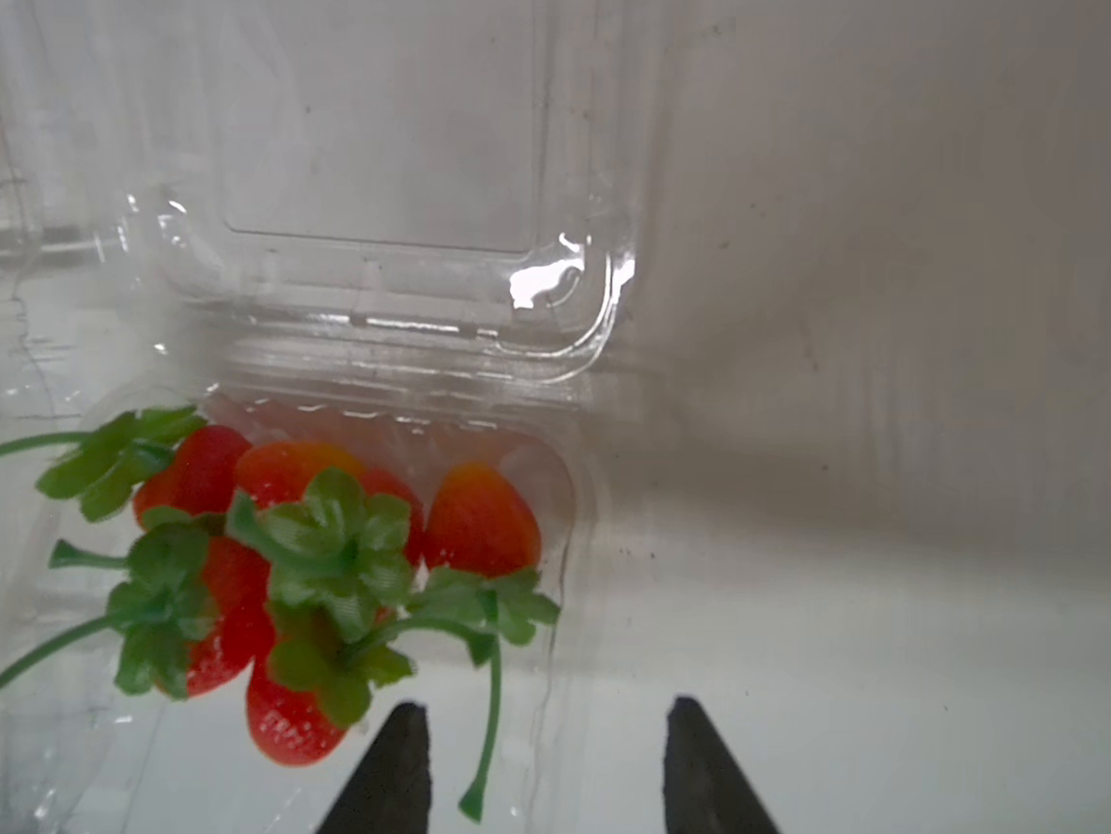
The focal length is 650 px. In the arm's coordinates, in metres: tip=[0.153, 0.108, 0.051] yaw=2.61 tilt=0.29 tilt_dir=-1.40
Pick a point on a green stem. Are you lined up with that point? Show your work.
Green stem: at (491, 736)
Going straight down, the gripper lands at: (569, 570)
Offset right in the image: about -0.018 m
Offset up in the image: about -0.043 m
Image right, in the arm's axes = (cos(yaw), sin(yaw)) = (cos(2.61), sin(2.61)) = (-0.862, 0.507)
Image up, in the arm's axes = (-sin(yaw), cos(yaw)) = (-0.507, -0.862)
Move = offset right * image right + offset up * image up = -0.018 * (-0.862, 0.507) + (-0.043) * (-0.507, -0.862) = (0.037, 0.028) m
Goal = tip + move = (0.153, 0.108) + (0.037, 0.028) = (0.190, 0.136) m
Length of the move = sqrt(0.037^2 + 0.028^2) = 0.046 m
Lined up (within 0.02 m)? 0.046 >= 0.02, so no
